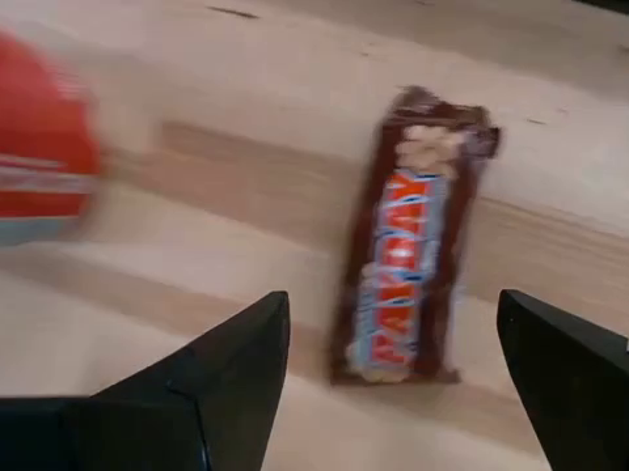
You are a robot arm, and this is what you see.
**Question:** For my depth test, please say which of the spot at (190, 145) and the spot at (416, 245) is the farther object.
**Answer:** Looks like the spot at (190, 145).

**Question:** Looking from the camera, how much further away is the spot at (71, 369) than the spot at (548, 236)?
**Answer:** Approximately 3.6 cm.

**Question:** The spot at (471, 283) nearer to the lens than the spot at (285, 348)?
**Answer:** no

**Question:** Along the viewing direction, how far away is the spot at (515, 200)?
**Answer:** Somewhere near 12.9 cm.

